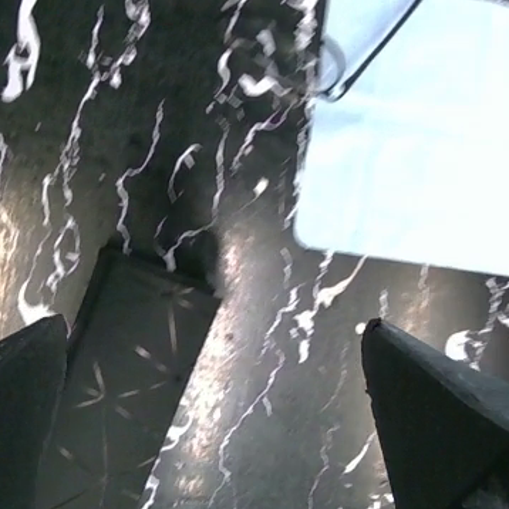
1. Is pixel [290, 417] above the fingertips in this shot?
no
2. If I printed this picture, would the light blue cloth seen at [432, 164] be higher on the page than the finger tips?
yes
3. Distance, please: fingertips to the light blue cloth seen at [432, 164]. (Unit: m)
0.185 metres
